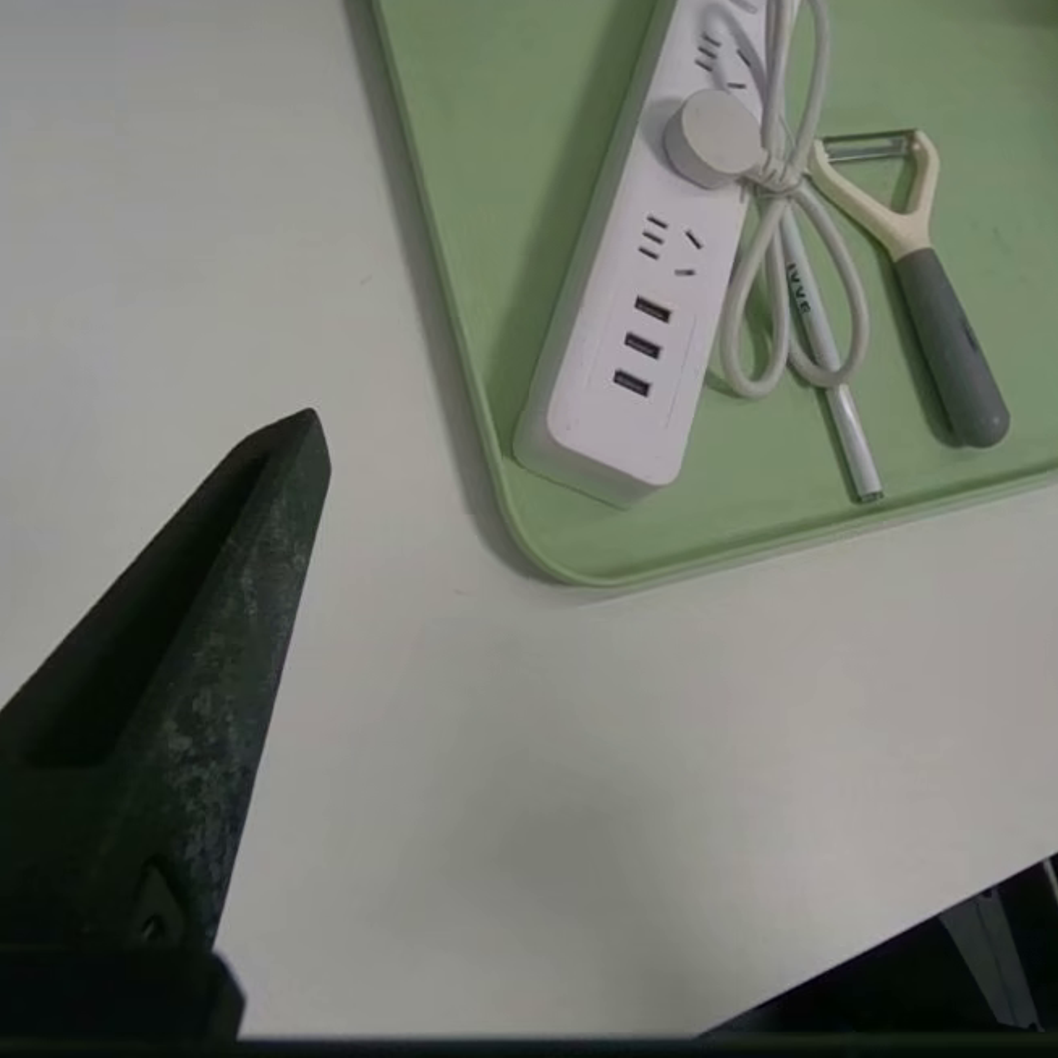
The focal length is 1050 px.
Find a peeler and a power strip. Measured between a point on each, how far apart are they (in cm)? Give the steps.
Peeler: pixel (960, 368), depth ≈ 41.6 cm
Power strip: pixel (643, 292), depth ≈ 34.4 cm
Gap across the image ≈ 12.9 cm
Depth gap = 41.6 - 34.4 = 7.2 cm
Distance = √(gap across the image² + depth gap²) = √(12.9² + 7.2²) = 14.8 cm
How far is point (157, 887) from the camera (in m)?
0.08
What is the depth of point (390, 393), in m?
0.33
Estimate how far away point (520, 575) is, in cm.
33.6
